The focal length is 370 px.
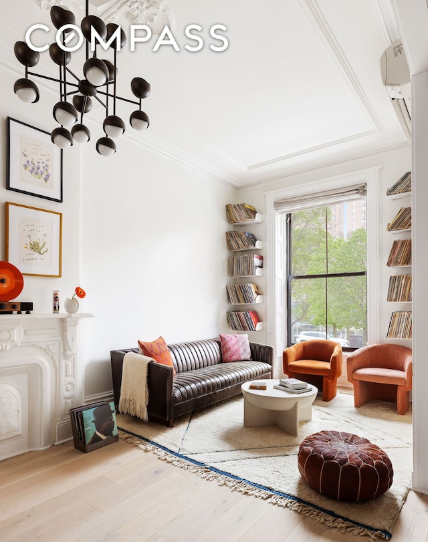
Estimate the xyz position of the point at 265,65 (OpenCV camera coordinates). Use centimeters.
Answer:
(43, -173, 309)

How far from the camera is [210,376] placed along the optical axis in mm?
3811

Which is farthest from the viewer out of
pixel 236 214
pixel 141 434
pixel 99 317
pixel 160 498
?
pixel 236 214

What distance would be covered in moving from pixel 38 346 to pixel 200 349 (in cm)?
209

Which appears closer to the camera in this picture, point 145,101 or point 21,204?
point 21,204

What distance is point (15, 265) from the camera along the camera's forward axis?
118 inches

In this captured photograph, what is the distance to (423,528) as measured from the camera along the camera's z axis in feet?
6.31

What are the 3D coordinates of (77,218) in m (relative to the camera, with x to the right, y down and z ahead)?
(-1.30, -0.50, 3.50)

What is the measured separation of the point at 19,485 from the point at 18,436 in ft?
1.74

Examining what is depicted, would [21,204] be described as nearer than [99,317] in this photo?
Yes

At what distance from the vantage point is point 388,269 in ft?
14.8

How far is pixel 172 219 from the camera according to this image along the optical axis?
4793 millimetres

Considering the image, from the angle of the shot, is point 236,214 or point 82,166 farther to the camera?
point 236,214

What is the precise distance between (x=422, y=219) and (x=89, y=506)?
8.84ft

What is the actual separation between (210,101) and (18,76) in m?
1.70

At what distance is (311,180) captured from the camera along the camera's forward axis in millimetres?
5273

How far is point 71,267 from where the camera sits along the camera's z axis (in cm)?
341

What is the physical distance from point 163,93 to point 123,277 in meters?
1.94

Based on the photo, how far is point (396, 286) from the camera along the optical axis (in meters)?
4.25

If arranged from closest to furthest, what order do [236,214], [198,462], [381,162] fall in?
[198,462], [381,162], [236,214]

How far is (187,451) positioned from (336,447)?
1150 millimetres

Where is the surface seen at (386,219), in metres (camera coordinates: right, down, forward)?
(2.14, -0.64, 4.54)

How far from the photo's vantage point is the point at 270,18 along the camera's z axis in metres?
2.57
